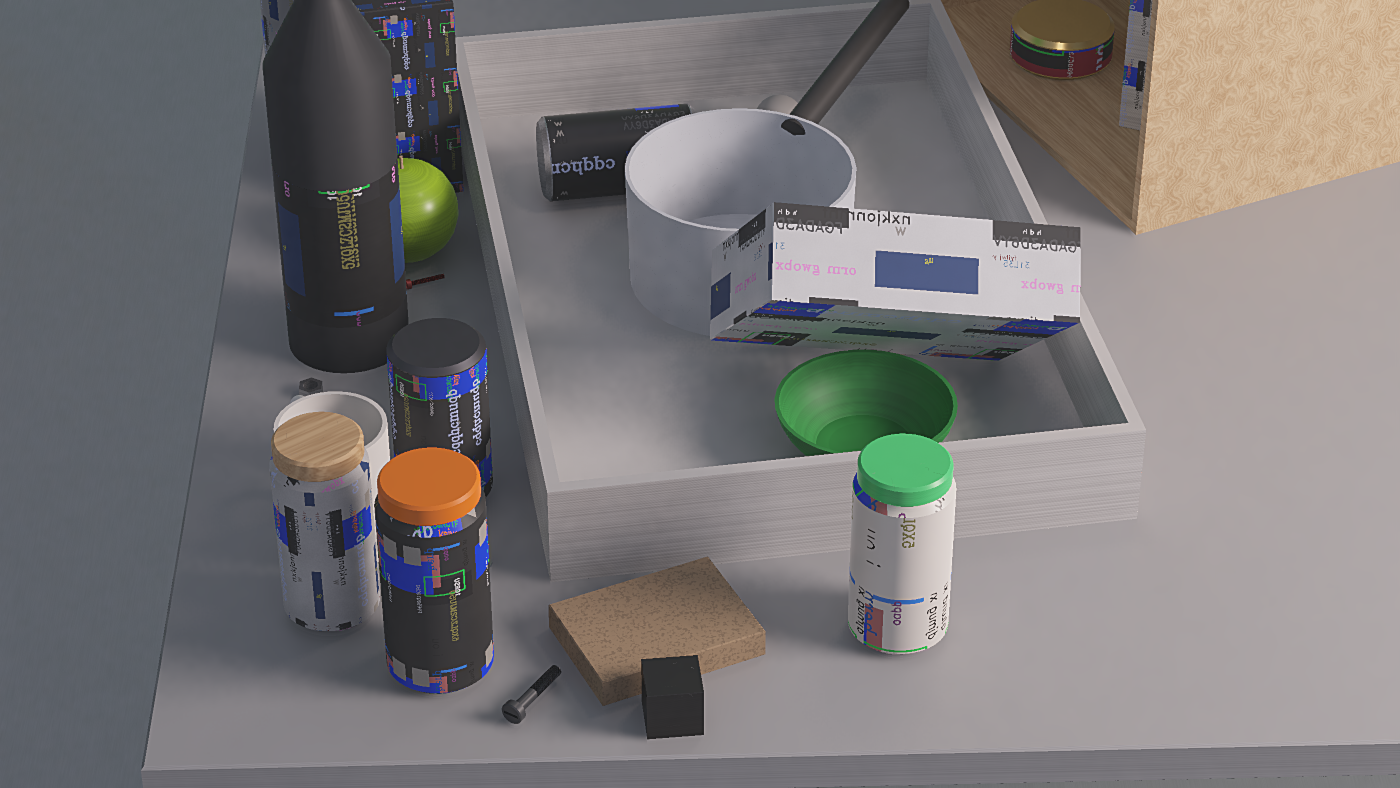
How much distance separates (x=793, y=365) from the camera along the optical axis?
88.63 inches

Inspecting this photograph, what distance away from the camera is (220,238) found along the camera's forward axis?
3860mm

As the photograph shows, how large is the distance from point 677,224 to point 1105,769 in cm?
53.4

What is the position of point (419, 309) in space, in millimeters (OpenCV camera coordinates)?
(-208, -63, 2315)

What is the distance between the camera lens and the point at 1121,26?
8.669 ft

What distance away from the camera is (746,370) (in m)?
2.246

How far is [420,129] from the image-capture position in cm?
240.4

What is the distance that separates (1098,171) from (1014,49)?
176mm

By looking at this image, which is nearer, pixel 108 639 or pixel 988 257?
pixel 988 257

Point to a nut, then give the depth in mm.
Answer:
(310,386), 2230 mm

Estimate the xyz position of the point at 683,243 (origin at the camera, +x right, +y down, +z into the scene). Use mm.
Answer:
(-12, -108, 2241)

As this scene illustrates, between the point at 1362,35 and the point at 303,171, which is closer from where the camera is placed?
the point at 303,171

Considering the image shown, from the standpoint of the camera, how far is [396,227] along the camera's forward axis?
2211 millimetres

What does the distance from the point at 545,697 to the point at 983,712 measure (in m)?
0.275

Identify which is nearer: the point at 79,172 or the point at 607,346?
the point at 607,346

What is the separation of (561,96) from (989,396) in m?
0.506

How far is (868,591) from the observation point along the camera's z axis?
1.970m

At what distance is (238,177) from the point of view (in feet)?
13.041

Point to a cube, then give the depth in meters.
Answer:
[672, 697], 1.916 meters
